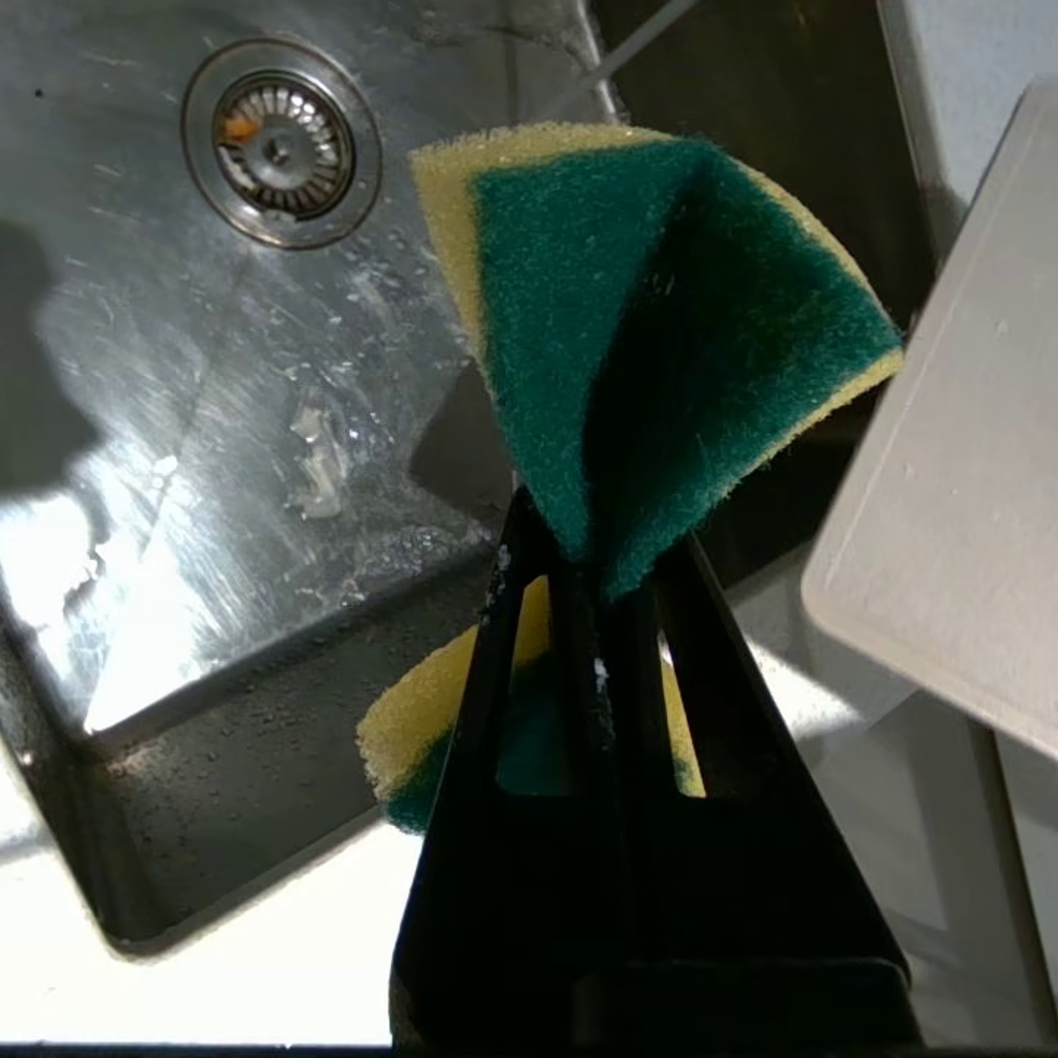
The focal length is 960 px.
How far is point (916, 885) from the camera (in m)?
0.731
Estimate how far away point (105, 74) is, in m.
0.497
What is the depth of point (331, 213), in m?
0.560
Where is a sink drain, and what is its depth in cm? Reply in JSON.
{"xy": [274, 127], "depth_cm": 54.3}
